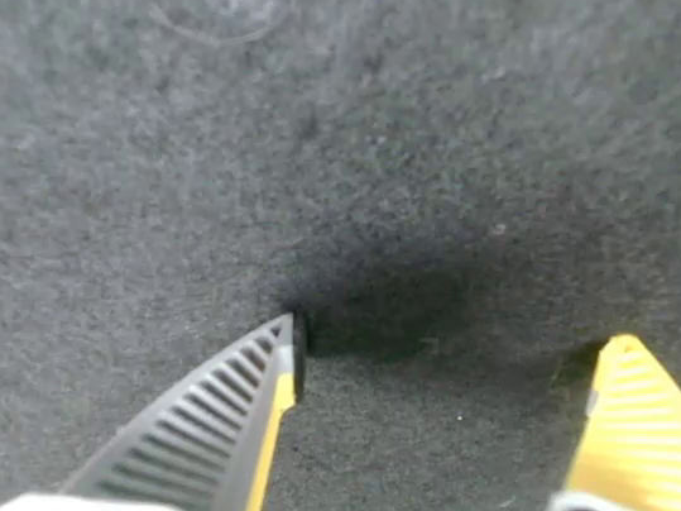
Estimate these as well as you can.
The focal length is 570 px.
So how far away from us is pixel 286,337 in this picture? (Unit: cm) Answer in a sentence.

Relative to the camera, pixel 286,337 sits at a depth of 11.1 cm.

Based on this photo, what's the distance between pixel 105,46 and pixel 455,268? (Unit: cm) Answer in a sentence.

From pixel 105,46 to pixel 455,268 it is 7.8 cm.

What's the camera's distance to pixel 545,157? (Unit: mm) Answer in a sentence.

From where the picture was taken, pixel 545,157 is about 103 mm away.

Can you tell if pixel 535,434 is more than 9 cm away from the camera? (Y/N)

Y

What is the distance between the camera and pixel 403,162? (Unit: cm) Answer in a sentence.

Pixel 403,162 sits 10.6 cm from the camera.

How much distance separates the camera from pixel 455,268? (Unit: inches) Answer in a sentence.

The depth of pixel 455,268 is 4.7 in.

